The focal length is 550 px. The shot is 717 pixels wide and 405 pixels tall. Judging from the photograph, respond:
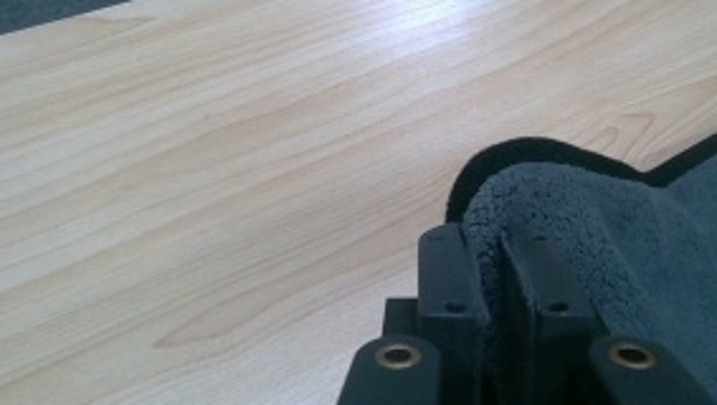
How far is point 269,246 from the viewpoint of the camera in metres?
0.230

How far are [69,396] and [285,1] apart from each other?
217mm

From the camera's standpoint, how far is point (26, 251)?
0.227m

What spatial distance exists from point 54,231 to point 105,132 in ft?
0.168

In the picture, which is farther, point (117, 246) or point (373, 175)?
point (373, 175)

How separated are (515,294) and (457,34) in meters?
0.241

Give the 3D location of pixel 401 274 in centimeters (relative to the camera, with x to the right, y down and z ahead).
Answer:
(1.8, 3.0, 22.4)

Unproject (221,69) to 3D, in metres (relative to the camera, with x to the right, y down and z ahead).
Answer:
(-0.065, -0.064, 0.282)

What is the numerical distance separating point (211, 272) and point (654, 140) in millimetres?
220

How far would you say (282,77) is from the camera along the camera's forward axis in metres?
0.280

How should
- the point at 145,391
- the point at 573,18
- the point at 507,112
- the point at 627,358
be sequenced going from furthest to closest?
the point at 573,18 > the point at 507,112 > the point at 145,391 > the point at 627,358

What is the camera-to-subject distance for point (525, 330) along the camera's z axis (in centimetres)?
8.0

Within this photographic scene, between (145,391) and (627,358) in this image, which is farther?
(145,391)

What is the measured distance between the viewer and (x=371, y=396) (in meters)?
0.064

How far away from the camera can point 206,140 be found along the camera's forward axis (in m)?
0.258

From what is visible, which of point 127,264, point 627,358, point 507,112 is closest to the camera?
point 627,358

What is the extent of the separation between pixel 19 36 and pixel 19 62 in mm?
17

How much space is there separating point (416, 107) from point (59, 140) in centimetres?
15.9

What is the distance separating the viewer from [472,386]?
0.254 feet

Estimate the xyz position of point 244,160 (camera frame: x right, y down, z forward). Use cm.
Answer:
(-4.9, -1.8, 25.3)

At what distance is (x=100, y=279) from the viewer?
0.221 meters

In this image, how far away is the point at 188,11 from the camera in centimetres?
30.4

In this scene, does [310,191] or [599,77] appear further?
[599,77]
